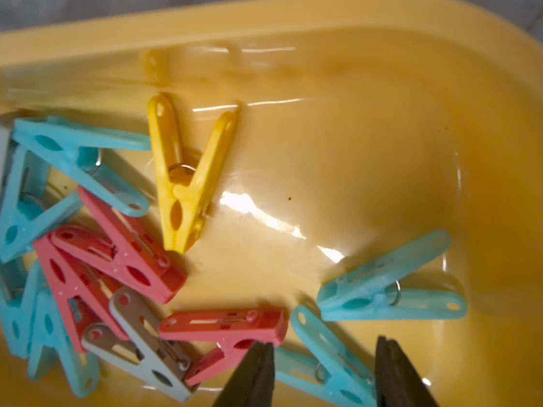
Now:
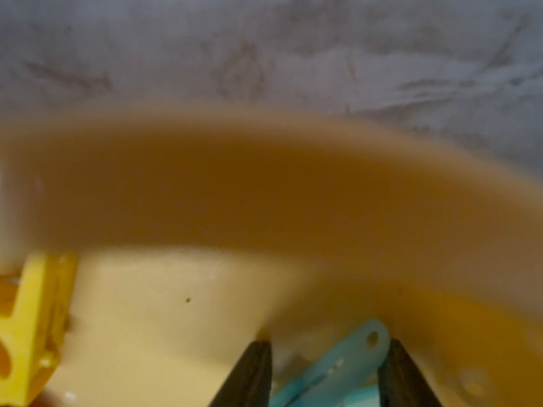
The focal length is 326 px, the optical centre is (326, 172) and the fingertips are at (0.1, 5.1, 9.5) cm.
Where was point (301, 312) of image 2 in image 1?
[372, 212]
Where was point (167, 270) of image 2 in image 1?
[278, 174]
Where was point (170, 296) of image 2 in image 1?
[278, 195]
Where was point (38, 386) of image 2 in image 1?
[189, 244]
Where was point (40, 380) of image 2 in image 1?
[192, 239]
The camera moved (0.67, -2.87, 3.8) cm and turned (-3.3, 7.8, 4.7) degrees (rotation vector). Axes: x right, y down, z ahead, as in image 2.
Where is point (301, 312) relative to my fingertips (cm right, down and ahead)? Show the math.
Same point in image 1: (372, 212)
Lens distortion: small
Corrected for the turn = (372, 212) rotated by (3.3, -7.8, -4.7) degrees = (330, 191)
Parallax in y = 191 - 312 = -121 px
Pixels from centre = 191 - 172 = 19 px
Depth = (focal length · move down - pixels from centre · move ahead) / parallax = (326 · (-2.87) - 19 · 3.8) / (-121) = (-935.62 - 72.2) / (-121) = -1007.82 / (-121) = 8.3 cm
Right of the camera ≈ -0.6 cm
Down from the camera ≈ 3.3 cm
From the fingertips = (right, down, depth) - fingertips = (-0.6, 3.3, 8.3) - (0.1, 5.1, 9.5) = (-0.7, -1.8, -1.2) cm
Between the fingers? no
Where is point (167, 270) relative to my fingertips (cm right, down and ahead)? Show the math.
Same point in image 1: (278, 174)
Lens distortion: small
Corrected for the turn = (278, 174) rotated by (3.3, -7.8, -4.7) degrees = (231, 161)
Parallax in y = 161 - 270 = -109 px
Pixels from centre = 161 - 172 = -11 px
Depth = (focal length · move down - pixels from centre · move ahead) / parallax = (326 · (-2.87) - (-11) · 3.8) / (-109) = (-935.62 - (-41.8)) / (-109) = -893.82 / (-109) = 8.2 cm
Right of the camera ≈ -4.0 cm
Down from the camera ≈ 2.3 cm
From the fingertips = (right, down, depth) - fingertips = (-4.0, 2.3, 8.2) - (0.1, 5.1, 9.5) = (-4.1, -2.8, -1.3) cm
Between the fingers? no
